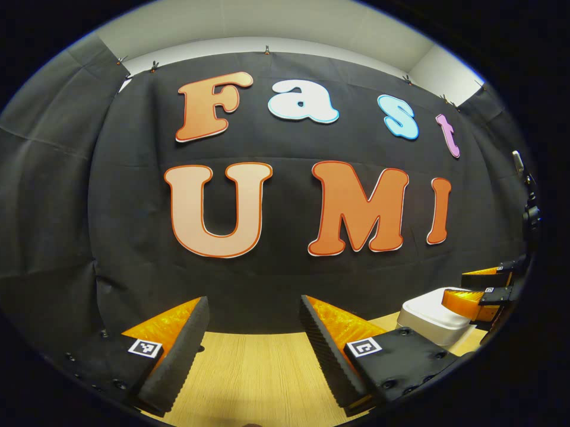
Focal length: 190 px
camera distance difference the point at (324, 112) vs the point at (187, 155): 9.6 centimeters
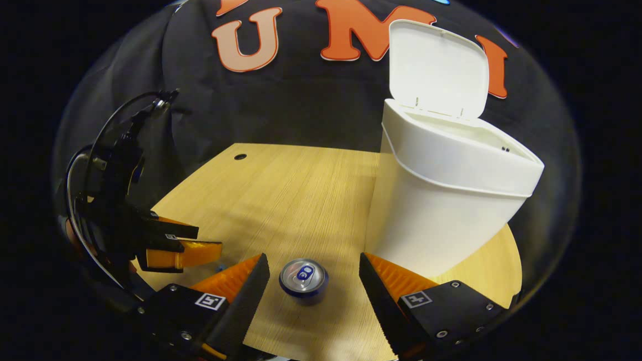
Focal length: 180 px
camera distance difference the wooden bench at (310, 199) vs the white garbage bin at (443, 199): 32.1 centimeters
